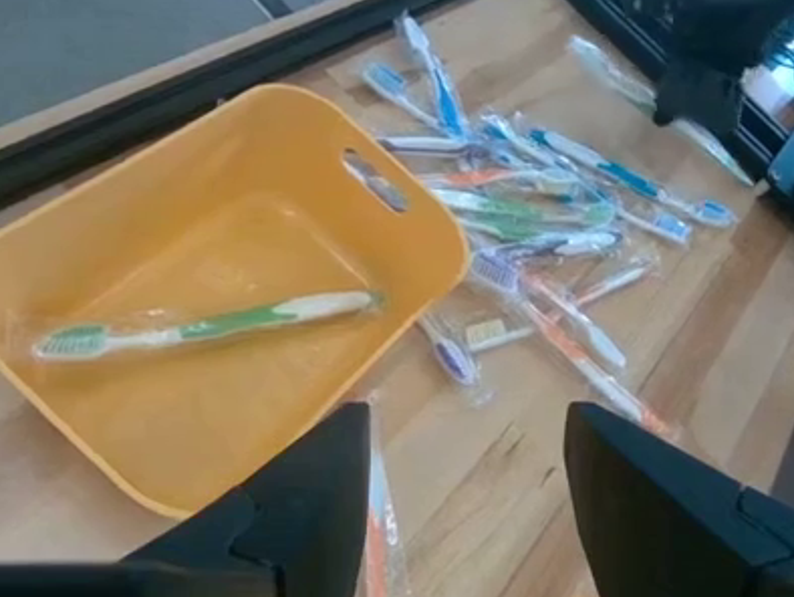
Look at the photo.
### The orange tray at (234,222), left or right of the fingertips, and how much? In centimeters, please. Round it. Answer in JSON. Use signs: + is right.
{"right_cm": -12}

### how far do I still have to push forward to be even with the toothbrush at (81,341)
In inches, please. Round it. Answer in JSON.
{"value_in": 7}

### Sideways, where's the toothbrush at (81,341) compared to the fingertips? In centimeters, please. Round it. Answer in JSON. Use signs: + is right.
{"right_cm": -16}

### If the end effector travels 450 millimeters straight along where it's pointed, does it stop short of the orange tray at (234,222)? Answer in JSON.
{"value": false}

